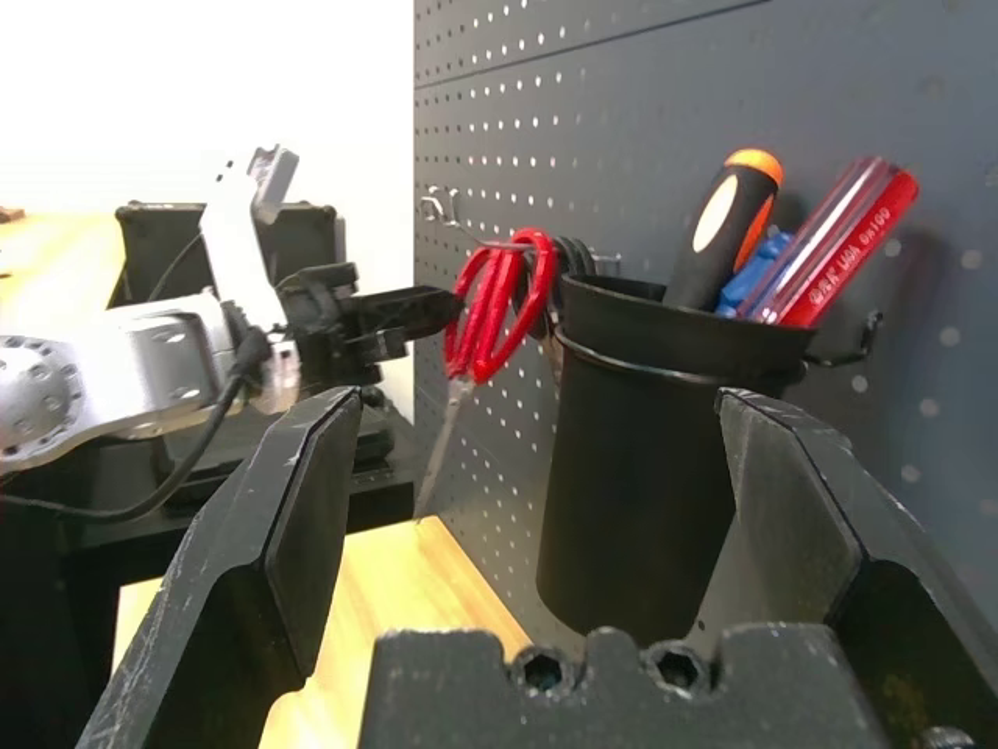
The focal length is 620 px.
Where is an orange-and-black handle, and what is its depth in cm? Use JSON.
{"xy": [733, 219], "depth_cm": 22.2}
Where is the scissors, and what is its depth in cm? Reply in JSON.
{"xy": [473, 362], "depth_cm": 35.5}
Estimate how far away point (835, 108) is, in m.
0.220
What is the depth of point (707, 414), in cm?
18.0
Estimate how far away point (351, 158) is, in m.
1.339
